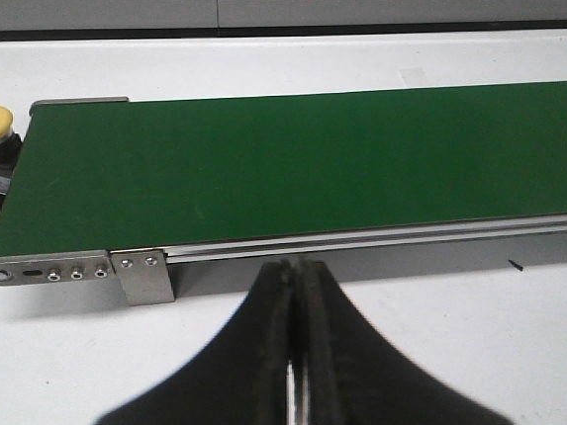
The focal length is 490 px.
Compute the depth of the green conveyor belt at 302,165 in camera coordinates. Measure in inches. 14.8 inches.
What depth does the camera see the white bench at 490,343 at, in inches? 14.5 inches.
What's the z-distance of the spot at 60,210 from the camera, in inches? 13.4 inches.
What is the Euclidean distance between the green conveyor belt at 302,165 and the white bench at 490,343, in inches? 7.6 inches.
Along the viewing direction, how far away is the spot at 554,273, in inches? 16.1 inches.
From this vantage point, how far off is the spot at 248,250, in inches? 13.4 inches.
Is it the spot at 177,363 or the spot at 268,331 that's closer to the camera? The spot at 268,331.
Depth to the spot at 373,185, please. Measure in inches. 14.4 inches.
